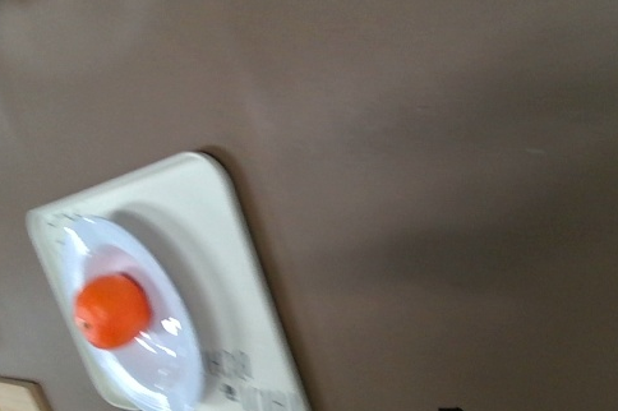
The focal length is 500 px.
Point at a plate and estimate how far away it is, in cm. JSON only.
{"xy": [157, 369], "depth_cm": 55.0}
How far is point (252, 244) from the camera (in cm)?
39.1
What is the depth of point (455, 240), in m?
0.286
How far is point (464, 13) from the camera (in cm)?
24.2
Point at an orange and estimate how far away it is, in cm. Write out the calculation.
Pixel: (111, 308)
Edges: (91, 281), (132, 338)
Span in pixels = sqrt((132 - 91)**2 + (338 - 281)**2) = 70 px
Physical span ~ 7.0 cm
Distance from the camera = focal length * physical span / span in pixels = 500 * 7.0 / 70 = 50.0 cm
